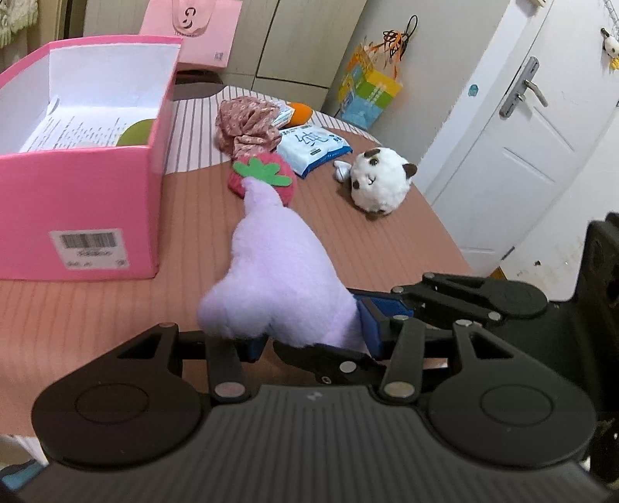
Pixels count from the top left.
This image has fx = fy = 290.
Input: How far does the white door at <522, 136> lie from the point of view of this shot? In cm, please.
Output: 71.4
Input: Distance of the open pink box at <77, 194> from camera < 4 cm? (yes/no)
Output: No.
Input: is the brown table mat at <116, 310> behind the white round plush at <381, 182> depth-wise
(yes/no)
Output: No.
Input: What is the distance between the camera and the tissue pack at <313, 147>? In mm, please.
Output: 349
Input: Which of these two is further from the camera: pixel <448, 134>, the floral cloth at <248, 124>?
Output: pixel <448, 134>
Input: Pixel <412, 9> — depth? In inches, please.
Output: 27.3
